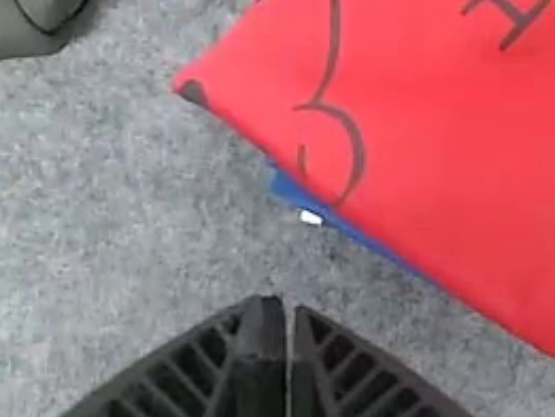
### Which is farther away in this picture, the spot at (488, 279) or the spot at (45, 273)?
spot at (45, 273)

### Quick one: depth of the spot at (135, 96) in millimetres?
278

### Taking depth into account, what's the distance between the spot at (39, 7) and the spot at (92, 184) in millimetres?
52

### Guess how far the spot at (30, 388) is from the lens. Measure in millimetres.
278

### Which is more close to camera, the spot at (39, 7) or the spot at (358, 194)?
spot at (358, 194)

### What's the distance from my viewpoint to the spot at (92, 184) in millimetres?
278

